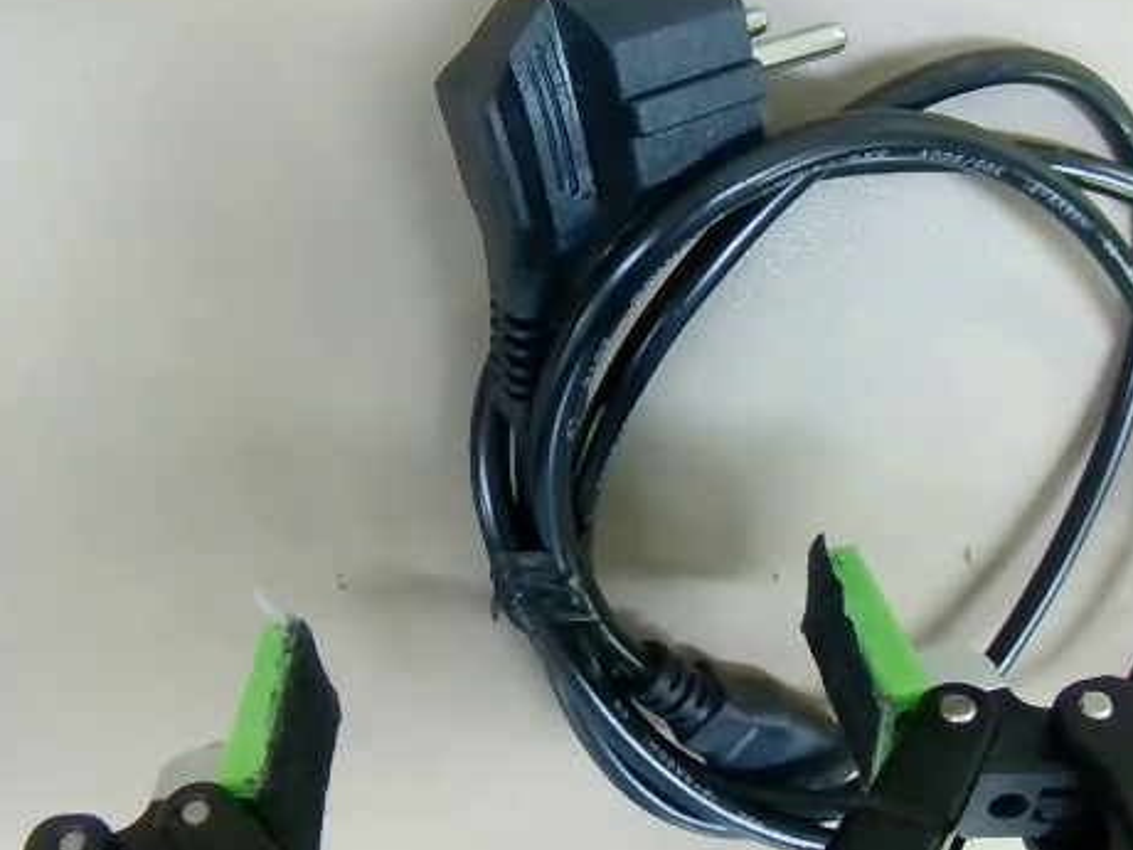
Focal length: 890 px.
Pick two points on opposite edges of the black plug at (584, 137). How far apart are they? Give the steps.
Physical size ≈ 3.0 cm
Opposite edges: (472, 37), (649, 195)
Size in the image = √((649 - 472)² + (195 - 37)²) = 237 px
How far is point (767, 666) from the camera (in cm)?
17.8
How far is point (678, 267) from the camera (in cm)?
13.3
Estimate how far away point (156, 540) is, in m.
0.152
